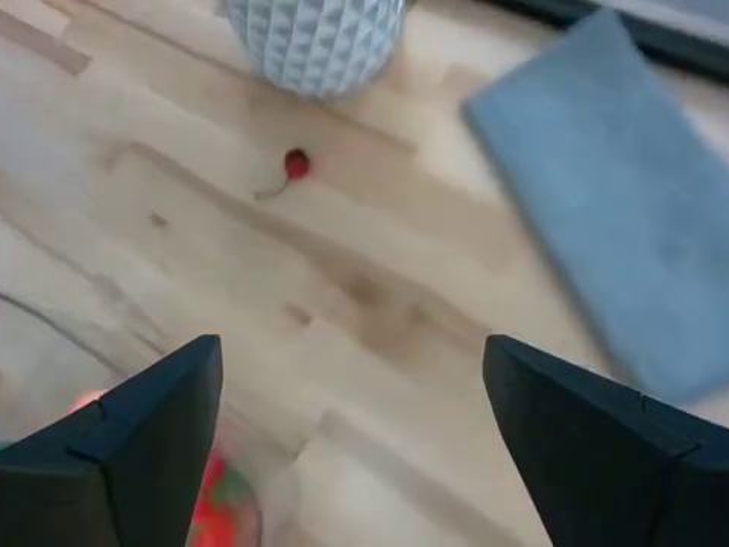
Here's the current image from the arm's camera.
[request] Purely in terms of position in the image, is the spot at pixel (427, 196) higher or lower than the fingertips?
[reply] higher
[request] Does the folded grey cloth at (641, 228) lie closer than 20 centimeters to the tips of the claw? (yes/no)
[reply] no
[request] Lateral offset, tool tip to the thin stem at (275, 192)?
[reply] left: 4.6 centimeters
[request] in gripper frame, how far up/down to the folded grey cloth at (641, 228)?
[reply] down: 2.8 centimeters
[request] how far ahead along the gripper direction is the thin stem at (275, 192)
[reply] ~28.5 centimeters
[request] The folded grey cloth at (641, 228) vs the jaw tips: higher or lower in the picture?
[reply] higher
